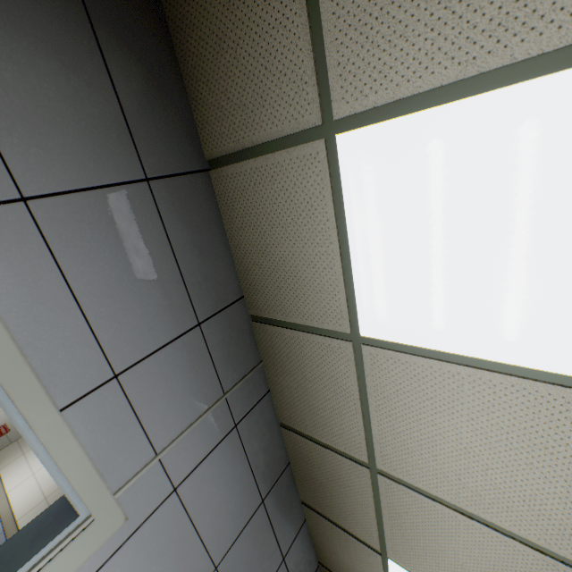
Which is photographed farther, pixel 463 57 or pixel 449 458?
pixel 449 458

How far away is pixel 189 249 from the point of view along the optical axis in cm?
160

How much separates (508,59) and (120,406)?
6.36ft

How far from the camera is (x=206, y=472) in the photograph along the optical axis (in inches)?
71.0

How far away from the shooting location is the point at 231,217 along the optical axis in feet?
5.60

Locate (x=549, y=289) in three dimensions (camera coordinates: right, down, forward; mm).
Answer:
(866, 10, 941)

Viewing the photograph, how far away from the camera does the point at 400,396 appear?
58.7 inches

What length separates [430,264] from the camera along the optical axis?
1134mm

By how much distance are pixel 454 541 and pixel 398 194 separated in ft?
6.68

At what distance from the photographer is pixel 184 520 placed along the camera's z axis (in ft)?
5.59

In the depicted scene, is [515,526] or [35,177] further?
[515,526]

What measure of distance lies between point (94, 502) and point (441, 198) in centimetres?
194

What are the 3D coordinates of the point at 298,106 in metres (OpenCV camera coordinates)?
(0.05, -0.75, 1.19)

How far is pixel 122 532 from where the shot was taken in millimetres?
1422

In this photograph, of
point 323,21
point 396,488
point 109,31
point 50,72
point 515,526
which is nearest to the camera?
point 323,21

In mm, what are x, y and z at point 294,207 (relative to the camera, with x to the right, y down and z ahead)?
(42, -385, 1408)

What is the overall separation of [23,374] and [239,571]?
2.16 meters

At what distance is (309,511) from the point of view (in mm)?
2705

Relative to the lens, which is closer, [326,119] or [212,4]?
[326,119]

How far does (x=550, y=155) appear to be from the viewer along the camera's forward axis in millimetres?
816

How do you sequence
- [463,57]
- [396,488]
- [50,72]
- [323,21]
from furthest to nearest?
1. [396,488]
2. [50,72]
3. [323,21]
4. [463,57]

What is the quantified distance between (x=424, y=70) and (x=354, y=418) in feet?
5.73

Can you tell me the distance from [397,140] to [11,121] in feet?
4.49
